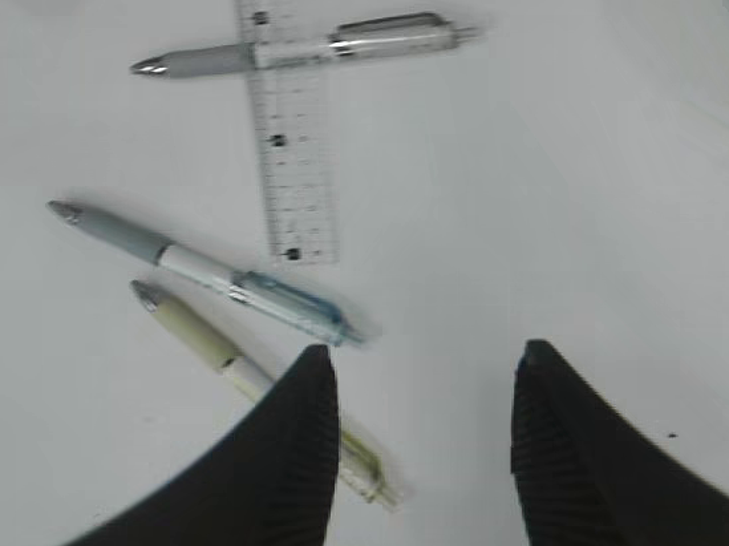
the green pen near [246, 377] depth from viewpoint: 281 mm
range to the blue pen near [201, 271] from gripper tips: 186 mm
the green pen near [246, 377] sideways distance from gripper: left by 73 mm
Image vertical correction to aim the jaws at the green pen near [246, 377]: down
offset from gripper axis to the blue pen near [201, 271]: left by 92 mm and down by 61 mm
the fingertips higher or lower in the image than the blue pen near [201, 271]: lower
